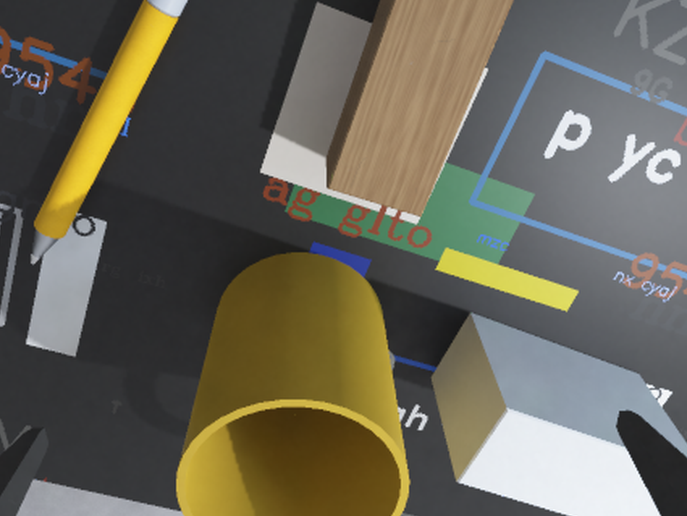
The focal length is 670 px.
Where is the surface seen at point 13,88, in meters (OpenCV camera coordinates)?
(-0.131, -0.068, 0.267)

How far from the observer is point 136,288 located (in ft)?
1.023

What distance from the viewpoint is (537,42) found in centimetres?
26.6

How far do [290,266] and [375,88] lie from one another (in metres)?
0.093

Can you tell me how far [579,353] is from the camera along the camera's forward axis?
1.103ft

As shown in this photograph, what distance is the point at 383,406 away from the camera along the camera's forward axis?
9.29 inches

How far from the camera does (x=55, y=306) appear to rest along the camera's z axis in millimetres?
315

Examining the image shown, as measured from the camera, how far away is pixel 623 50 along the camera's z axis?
0.881ft

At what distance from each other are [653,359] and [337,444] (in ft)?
0.560

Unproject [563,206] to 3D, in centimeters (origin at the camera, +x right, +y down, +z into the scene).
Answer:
(9.9, -2.3, 30.0)

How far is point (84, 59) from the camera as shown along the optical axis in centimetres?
26.3

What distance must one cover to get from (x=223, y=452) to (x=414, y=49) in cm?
17.7

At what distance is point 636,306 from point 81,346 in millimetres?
271

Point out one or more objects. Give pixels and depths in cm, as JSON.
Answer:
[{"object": "box", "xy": [547, 426], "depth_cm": 26.6}, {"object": "block", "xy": [419, 76], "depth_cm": 23.5}, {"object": "mug", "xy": [295, 455], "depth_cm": 30.1}, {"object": "marker", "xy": [112, 105], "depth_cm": 25.9}]

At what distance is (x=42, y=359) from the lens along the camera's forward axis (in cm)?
32.9
